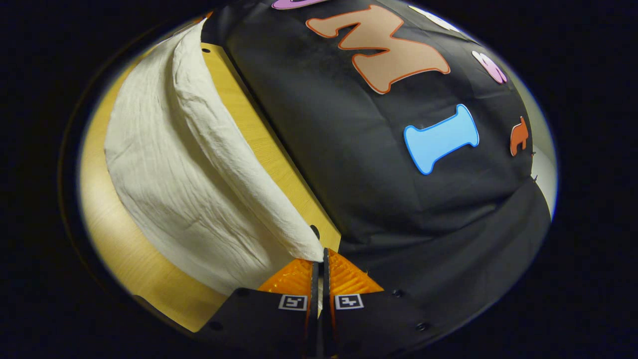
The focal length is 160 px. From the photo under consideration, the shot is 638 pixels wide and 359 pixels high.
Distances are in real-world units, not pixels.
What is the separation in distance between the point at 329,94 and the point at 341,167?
23.3cm

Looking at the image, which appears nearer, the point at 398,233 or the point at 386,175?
the point at 386,175

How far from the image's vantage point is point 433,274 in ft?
1.488

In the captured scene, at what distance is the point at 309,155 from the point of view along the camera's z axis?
46.3cm

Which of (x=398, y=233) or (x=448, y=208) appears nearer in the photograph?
(x=448, y=208)

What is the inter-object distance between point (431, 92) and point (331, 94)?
0.270 metres

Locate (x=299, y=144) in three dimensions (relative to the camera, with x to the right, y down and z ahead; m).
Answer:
(-0.060, -0.131, 0.454)

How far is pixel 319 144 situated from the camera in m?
0.431

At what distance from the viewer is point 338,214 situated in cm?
56.0

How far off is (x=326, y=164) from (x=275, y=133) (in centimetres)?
21.0

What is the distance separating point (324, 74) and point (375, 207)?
0.469 m

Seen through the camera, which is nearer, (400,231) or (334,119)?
(334,119)

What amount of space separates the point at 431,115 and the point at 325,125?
0.963 feet

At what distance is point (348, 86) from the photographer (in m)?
0.326

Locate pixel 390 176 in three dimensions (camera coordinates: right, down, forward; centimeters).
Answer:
(19.9, -2.1, 41.5)

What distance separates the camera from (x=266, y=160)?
40.2cm

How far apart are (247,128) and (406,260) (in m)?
0.822

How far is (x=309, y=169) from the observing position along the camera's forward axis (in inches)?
19.45

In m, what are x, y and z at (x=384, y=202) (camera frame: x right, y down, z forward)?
(0.201, 0.066, 0.462)

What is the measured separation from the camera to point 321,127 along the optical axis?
402 mm

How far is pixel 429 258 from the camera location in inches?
20.15
